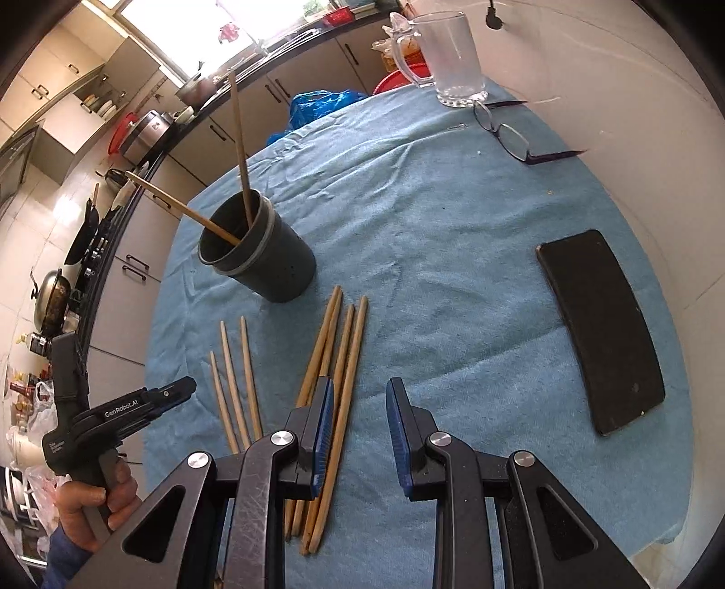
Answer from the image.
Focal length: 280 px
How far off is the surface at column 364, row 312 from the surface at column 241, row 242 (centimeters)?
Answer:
~12.1 cm
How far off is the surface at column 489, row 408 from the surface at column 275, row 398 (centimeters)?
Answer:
~19.2 cm
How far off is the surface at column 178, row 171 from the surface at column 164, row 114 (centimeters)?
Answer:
~50.3 cm
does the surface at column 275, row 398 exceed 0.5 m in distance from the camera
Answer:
Nope
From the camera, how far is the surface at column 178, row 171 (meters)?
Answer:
Depth: 1.199 m.
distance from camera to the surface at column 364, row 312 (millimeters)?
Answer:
It's roughly 246 mm from the lens.
